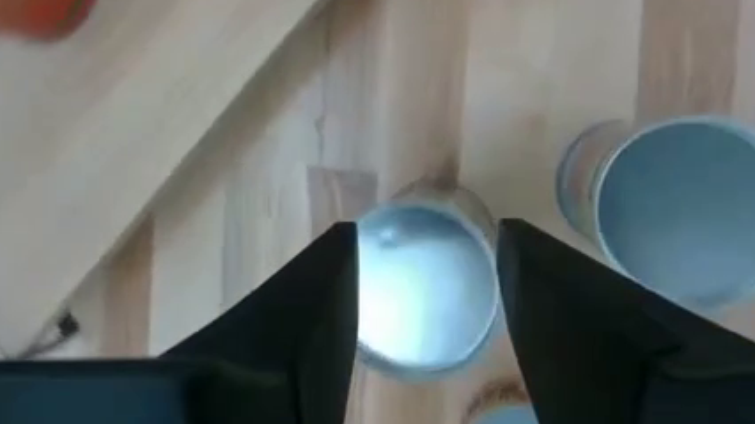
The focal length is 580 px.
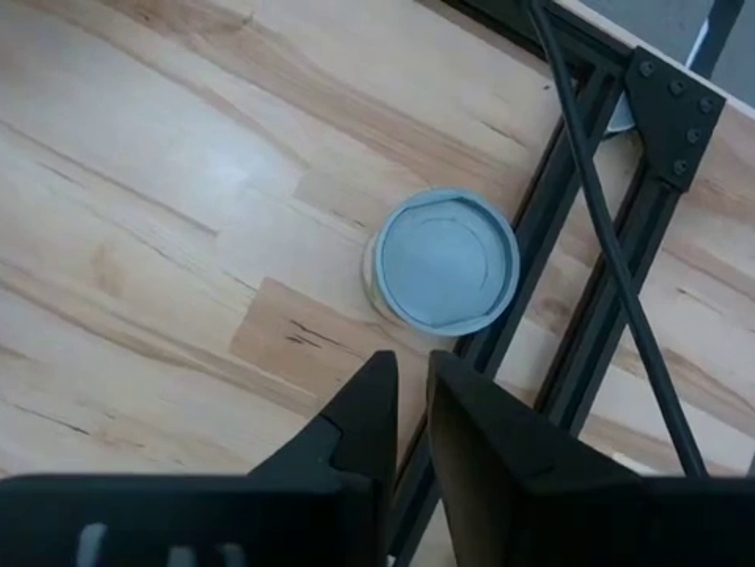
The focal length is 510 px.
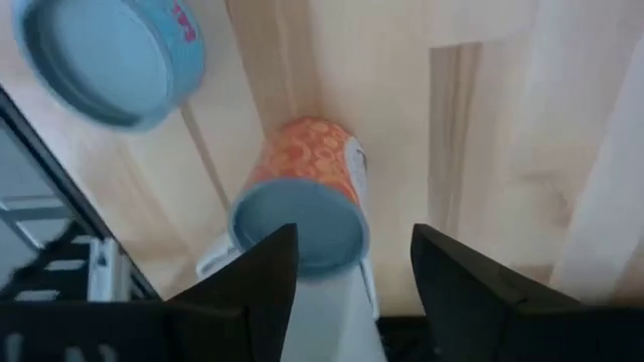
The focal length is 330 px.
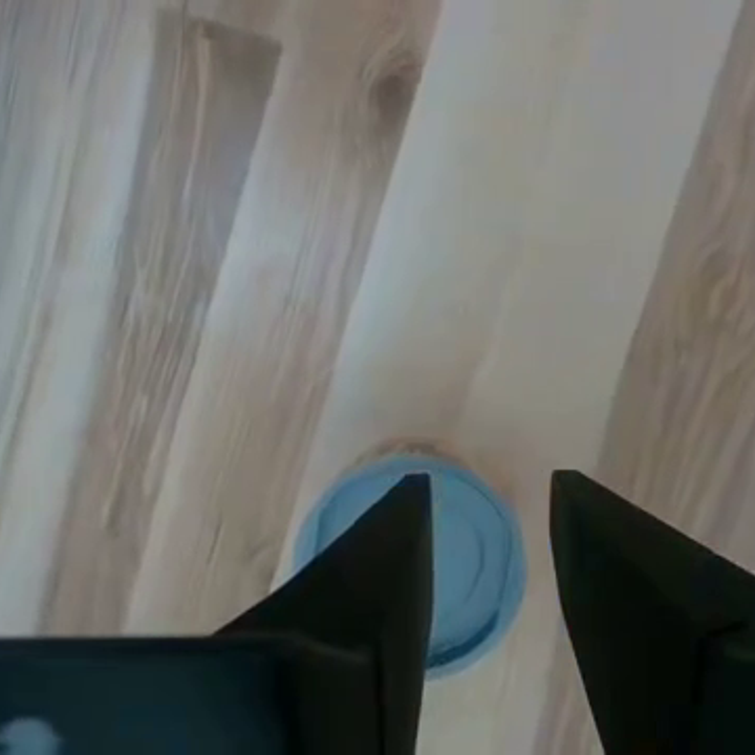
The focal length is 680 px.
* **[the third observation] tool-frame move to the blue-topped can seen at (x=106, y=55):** Left by 0.109m; up by 0.059m; forward by 0.058m
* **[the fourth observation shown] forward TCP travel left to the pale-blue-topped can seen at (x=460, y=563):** 0.073m
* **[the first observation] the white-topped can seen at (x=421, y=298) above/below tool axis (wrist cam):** Down by 0.074m
